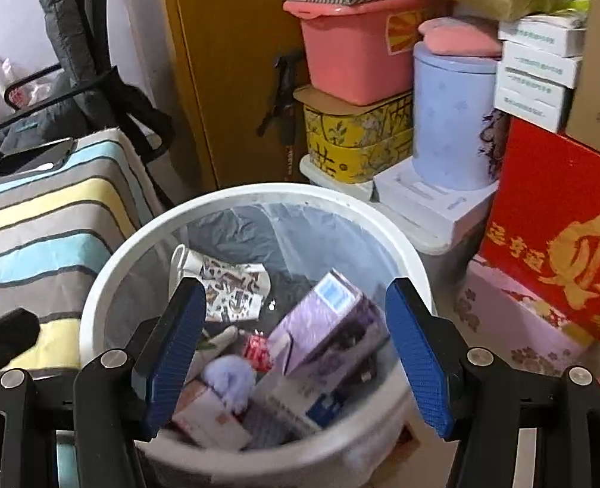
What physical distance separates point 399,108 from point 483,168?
211mm

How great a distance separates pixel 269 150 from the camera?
2.698ft

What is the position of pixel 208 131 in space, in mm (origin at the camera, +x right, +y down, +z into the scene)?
(-190, -230, 717)

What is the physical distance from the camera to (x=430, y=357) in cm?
8.2

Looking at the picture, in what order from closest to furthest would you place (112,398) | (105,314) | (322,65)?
(112,398) < (105,314) < (322,65)

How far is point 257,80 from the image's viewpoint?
0.701 meters

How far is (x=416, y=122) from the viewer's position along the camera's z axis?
639 mm

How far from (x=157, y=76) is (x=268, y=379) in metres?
0.826

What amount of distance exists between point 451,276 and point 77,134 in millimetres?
797

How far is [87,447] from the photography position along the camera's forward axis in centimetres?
5.1

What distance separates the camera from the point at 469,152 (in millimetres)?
573

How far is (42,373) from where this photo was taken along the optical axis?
19.2 cm

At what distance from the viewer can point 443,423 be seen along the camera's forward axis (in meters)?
0.070

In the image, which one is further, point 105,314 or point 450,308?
point 450,308

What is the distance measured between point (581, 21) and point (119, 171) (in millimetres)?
659

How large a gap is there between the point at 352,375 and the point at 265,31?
0.659m

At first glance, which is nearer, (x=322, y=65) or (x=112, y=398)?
(x=112, y=398)

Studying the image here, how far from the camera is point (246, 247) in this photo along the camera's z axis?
1.134ft

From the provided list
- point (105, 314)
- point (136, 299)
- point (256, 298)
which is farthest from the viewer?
point (256, 298)

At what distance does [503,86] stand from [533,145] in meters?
0.099

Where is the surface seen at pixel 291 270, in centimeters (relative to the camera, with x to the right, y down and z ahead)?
(-0.8, 2.5, 35.5)

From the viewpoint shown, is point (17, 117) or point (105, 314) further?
point (17, 117)

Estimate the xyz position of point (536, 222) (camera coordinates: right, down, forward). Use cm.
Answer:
(39.0, -2.3, 51.6)
